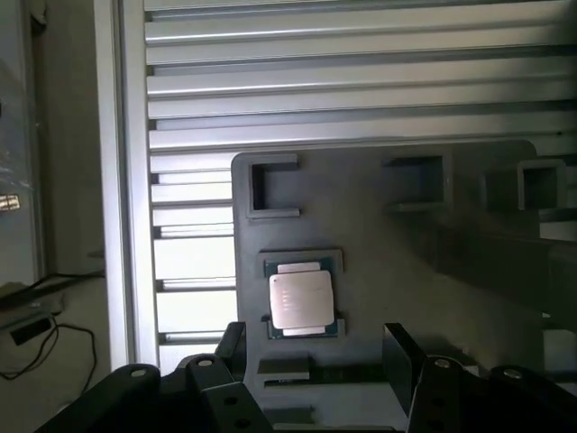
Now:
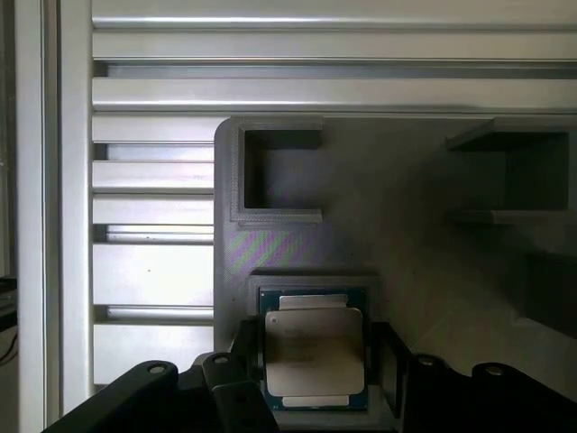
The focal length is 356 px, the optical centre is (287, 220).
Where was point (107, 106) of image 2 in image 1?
[159, 149]
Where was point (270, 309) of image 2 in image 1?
[272, 274]
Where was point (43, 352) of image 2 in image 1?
[124, 313]
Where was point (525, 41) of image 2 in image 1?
[429, 92]
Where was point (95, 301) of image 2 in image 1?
[156, 277]
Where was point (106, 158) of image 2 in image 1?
[160, 182]
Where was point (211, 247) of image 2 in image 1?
[232, 237]
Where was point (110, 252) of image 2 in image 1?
[165, 244]
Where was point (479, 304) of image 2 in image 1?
[408, 265]
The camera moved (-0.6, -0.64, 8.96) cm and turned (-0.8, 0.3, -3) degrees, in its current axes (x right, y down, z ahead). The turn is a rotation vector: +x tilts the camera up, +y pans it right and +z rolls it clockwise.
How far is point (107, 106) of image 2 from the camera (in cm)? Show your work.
Same point in image 1: (159, 149)
Lens distortion: small
Without the rotation = (159, 149) rotated by (0.8, -0.3, 3) degrees = (161, 137)
Parallax in x = 161 - 107 = 54 px
Pixels from centre = 161 - 287 = -126 px
Depth = (focal length * move right - pixels from centre * move ahead) / parallax = (356 * (-0.6) - (-126) * 8.96) / 54 = (-213.6 - (-1128.96)) / 54 = 915.36 / 54 = 17.0 cm
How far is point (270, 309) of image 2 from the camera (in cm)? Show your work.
Same point in image 1: (272, 274)
Lens distortion: small
Without the rotation = (272, 274) rotated by (0.8, -0.3, 3) degrees = (267, 268)
Parallax in y = 268 - 309 = -41 px
Pixels from centre = 268 - 220 = 48 px
Depth = (focal length * move down - pixels from centre * move ahead) / parallax = (356 * (-0.64) - 48 * 8.96) / (-41) = (-227.84 - 430.08) / (-41) = -657.92 / (-41) = 16.0 cm
